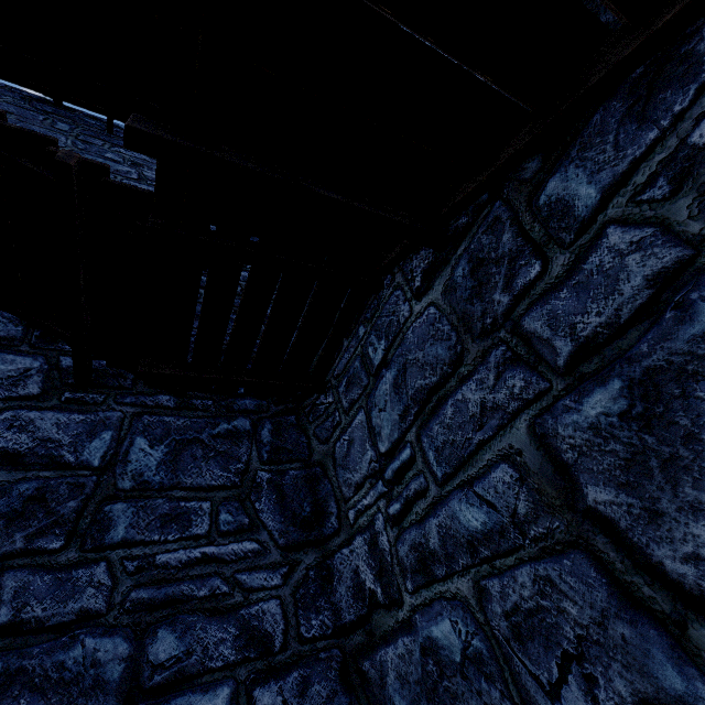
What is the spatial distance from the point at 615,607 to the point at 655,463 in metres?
0.54

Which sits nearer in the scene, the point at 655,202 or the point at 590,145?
the point at 655,202

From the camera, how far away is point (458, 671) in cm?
179

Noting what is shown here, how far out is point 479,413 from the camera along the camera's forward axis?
6.18ft

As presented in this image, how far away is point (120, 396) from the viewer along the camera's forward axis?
3436 millimetres

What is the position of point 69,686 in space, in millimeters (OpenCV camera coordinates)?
(-1642, 1943, 2049)

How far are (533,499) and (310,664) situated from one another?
7.16ft

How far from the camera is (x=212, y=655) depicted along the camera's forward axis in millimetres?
2385

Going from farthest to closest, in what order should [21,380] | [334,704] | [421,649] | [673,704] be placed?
[21,380] → [334,704] → [421,649] → [673,704]

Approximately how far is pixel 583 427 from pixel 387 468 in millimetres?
1454

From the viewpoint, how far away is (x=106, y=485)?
2.85 meters

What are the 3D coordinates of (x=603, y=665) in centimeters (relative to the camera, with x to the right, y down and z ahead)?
(89, 111, 125)

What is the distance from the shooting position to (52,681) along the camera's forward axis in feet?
6.68

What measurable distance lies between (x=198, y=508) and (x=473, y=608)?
7.48ft

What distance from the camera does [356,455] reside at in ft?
9.86

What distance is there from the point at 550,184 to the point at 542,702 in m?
2.23

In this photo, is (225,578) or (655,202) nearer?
(655,202)

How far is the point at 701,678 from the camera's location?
1032mm

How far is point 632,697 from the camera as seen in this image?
3.83 feet

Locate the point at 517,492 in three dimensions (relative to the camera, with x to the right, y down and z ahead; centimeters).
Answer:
(76, 65, 163)

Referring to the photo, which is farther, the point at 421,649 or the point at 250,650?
the point at 250,650

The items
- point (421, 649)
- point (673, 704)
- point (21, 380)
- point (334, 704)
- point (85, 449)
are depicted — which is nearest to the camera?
point (673, 704)

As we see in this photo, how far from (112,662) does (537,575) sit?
256 cm
